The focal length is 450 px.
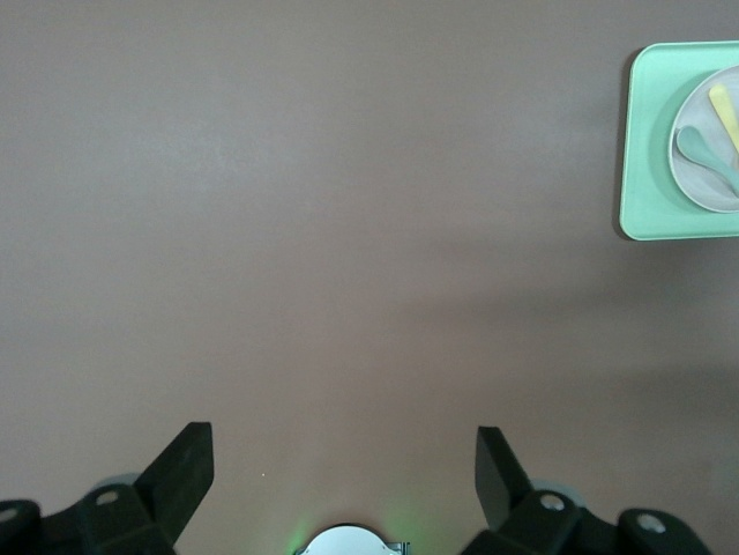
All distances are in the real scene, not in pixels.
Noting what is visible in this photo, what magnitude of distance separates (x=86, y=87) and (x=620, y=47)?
72.2 centimetres

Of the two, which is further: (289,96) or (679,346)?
(679,346)

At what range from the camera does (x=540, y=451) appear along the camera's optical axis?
72.4 centimetres

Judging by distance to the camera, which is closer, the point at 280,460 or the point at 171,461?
the point at 171,461

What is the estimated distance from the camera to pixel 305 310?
0.660m

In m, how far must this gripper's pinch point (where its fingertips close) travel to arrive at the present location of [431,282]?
0.509

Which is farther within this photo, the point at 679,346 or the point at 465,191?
the point at 679,346

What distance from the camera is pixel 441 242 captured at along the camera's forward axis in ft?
2.131

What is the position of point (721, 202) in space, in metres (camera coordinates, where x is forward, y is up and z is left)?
(0.643, 0.115, -0.504)

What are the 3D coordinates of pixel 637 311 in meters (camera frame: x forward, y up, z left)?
(0.685, -0.045, -0.408)

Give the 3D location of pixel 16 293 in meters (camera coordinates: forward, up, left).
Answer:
(0.635, -0.015, 0.511)

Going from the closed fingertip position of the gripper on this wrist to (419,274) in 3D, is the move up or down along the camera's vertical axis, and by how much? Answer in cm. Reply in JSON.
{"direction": "up", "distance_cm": 7.4}

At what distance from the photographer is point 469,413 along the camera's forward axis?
70.5 cm

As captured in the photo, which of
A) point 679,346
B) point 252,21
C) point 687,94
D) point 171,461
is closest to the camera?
point 171,461

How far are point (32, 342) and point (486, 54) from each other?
2.510ft

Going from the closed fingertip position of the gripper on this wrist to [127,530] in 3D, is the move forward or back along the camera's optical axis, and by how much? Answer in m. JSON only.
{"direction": "back", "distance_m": 0.069}

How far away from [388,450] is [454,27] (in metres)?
0.624

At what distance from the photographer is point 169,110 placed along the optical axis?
59.7 centimetres

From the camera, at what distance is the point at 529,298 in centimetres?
67.3

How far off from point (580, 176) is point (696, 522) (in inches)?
24.96

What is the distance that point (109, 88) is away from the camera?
588 millimetres

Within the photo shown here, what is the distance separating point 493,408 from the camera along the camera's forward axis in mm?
706

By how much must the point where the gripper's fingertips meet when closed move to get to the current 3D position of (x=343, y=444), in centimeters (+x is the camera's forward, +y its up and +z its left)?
(54.1, -19.4, 3.6)

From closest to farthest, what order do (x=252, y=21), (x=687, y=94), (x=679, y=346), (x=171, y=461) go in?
1. (x=171, y=461)
2. (x=252, y=21)
3. (x=687, y=94)
4. (x=679, y=346)

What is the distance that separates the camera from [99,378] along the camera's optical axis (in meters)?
0.666

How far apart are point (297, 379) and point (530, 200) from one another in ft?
1.426

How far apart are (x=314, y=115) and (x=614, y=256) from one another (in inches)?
19.03
